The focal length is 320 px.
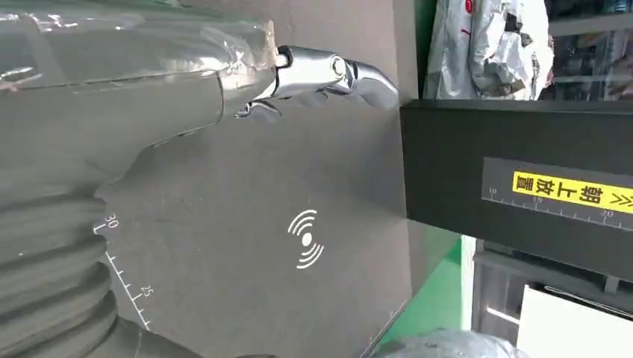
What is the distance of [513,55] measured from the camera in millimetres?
421

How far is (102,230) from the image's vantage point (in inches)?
6.63

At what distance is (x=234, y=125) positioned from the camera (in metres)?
0.216

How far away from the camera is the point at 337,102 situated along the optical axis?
0.947ft
